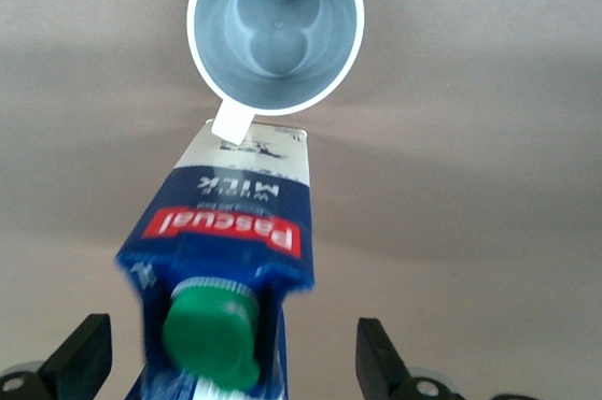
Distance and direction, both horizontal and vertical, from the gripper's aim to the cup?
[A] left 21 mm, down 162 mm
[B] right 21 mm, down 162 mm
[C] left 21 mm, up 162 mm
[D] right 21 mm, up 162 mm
[D]
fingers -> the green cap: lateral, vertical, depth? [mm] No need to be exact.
Left 6 mm, up 17 mm, back 30 mm.
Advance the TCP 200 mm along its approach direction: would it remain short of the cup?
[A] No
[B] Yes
[A]
